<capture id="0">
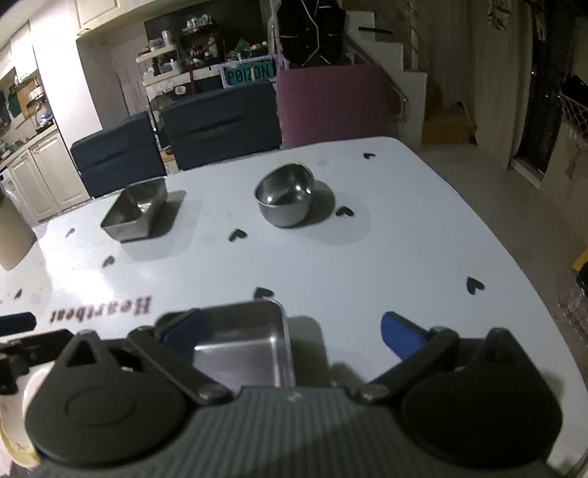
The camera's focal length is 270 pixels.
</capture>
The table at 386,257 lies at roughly 0.33 m from the camera.
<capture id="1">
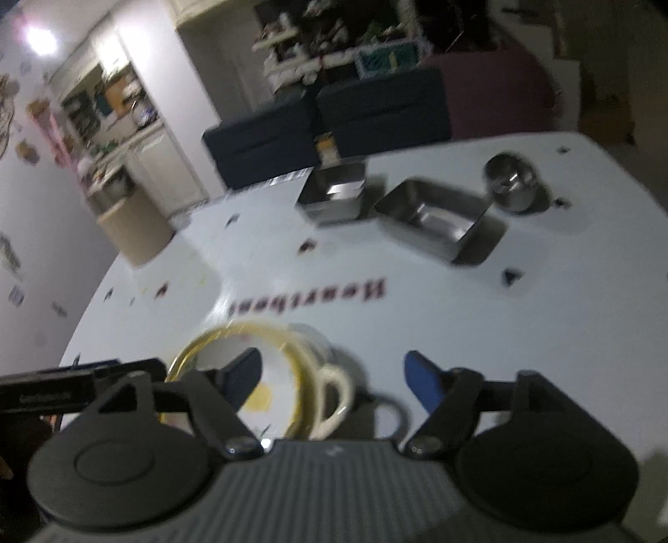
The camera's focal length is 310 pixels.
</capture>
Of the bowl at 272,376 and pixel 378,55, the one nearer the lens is the bowl at 272,376.
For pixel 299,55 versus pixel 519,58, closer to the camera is pixel 519,58.
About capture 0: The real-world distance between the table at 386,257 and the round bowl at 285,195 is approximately 0.19 m.
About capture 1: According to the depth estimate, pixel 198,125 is 1.90 m from the camera.
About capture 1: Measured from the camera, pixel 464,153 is 0.50 m away.
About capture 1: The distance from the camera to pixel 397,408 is 0.26 m.
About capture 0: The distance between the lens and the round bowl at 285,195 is 0.43 m.
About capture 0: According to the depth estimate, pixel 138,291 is 0.33 m from the camera.
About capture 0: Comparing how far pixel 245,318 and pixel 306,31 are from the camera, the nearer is pixel 245,318.
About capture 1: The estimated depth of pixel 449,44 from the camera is 1.32 m.
